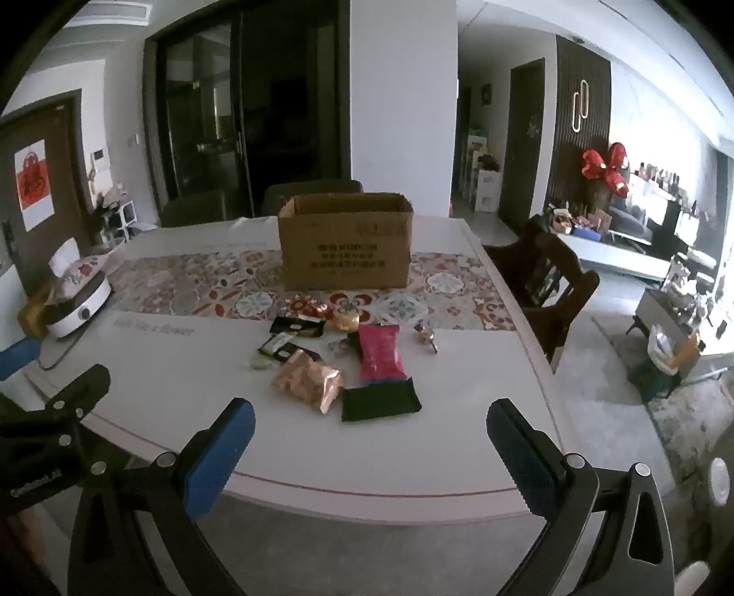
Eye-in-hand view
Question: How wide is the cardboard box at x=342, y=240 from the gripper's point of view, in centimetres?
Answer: 22.3

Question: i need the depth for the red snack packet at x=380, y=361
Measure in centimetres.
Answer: 34.8

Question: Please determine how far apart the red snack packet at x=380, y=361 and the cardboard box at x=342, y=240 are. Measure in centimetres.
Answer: 22.3

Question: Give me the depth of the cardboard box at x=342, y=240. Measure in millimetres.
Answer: 463

